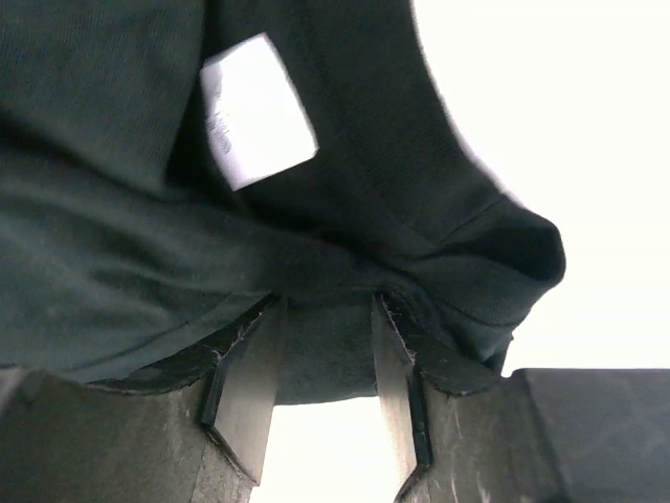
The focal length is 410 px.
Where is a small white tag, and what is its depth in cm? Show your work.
Pixel: (259, 128)
Edge pixels: (223, 53), (277, 172)
Size in pixels = √((277 − 223)² + (172 − 53)²) = 131 px
True size ≈ 3.3 cm
Distance = focal length × true size / size in pixels = 410 × 3.3 / 131 = 10.3 cm
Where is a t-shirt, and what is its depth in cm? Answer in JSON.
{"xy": [133, 254], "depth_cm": 12.6}
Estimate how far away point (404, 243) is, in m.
0.127
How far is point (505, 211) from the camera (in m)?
0.121
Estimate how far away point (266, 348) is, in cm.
11.6
